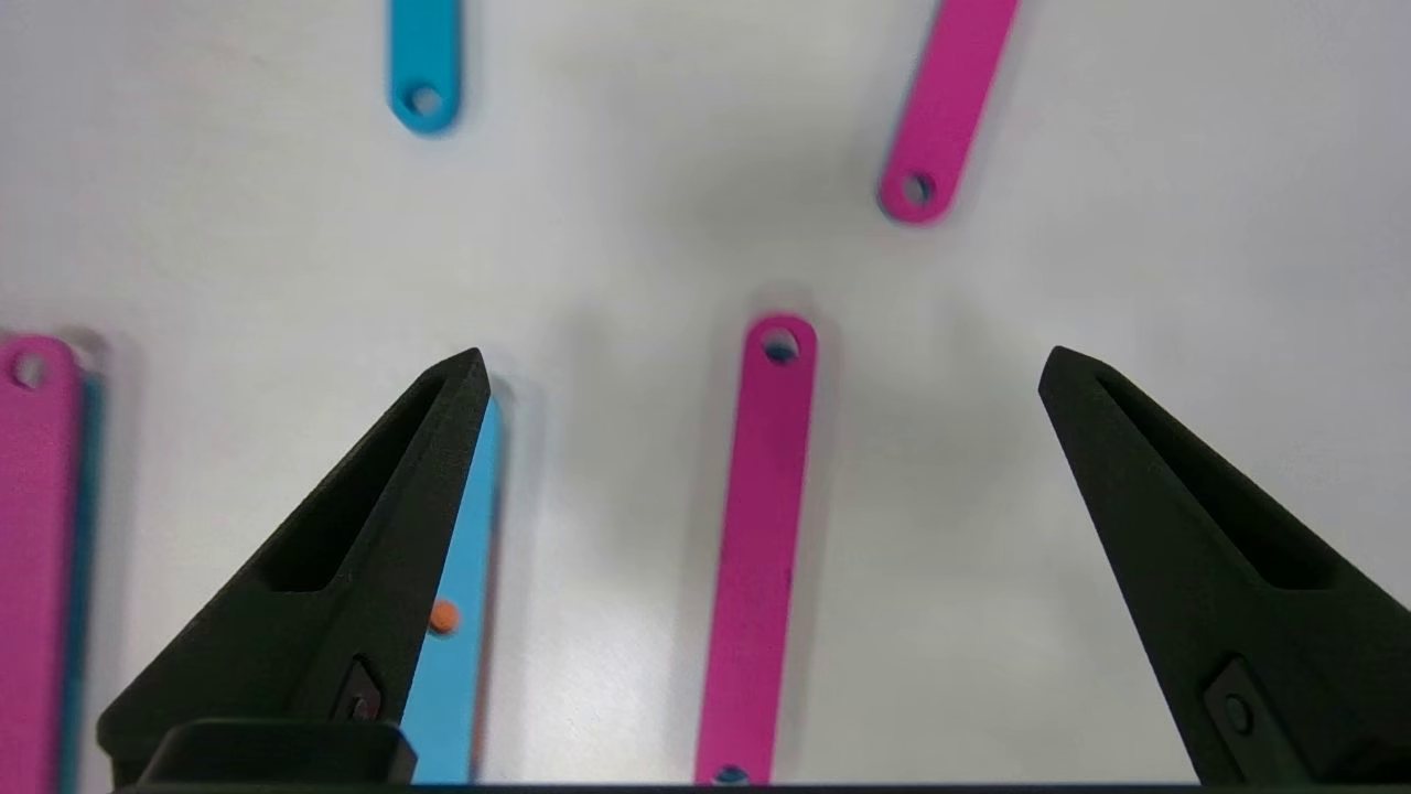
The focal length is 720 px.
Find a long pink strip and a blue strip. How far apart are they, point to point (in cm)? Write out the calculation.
Long pink strip: at (41, 409), depth ≈ 17.7 cm
Blue strip: at (433, 45), depth ≈ 19.1 cm
Difference in the image plane ≈ 13.4 cm
Depth difference = 19.1 - 17.7 = 1.4 cm
Total distance = √(difference in the image plane² + depth difference²) = √(13.4² + 1.4²) = 13.5 cm
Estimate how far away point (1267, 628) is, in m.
0.07
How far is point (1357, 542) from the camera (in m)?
0.20
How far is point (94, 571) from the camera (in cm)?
18.6
